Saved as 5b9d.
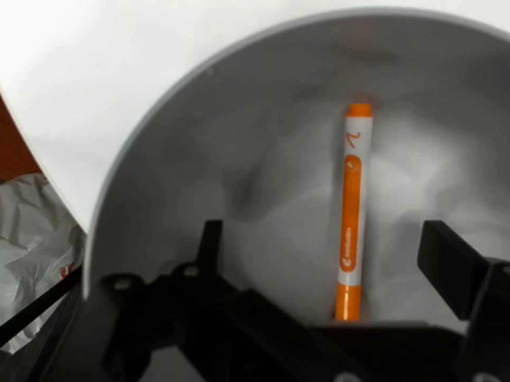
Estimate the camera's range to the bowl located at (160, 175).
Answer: approx. 13 cm
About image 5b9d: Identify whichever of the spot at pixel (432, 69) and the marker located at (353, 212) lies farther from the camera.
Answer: the marker located at (353, 212)
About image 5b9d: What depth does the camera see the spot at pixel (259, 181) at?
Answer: approx. 17 cm
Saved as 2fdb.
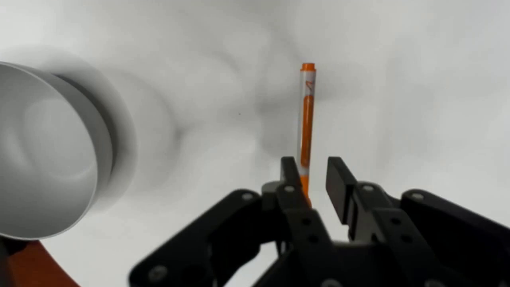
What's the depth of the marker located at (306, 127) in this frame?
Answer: approx. 18 cm
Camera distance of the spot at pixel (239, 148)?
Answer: approx. 32 cm
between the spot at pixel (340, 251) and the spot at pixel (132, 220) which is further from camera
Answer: the spot at pixel (132, 220)
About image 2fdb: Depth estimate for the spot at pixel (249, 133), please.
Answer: approx. 31 cm
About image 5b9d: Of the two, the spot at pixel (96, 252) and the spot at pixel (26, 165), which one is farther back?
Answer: the spot at pixel (26, 165)
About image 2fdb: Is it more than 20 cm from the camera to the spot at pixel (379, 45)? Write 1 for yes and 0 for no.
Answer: 1
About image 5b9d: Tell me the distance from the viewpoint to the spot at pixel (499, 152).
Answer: approx. 14 cm
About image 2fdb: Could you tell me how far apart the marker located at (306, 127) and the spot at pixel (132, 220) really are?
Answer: approx. 27 cm
